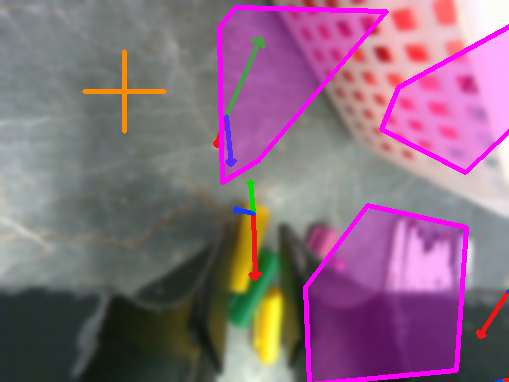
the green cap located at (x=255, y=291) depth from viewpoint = 6 inches
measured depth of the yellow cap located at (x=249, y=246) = 6 inches
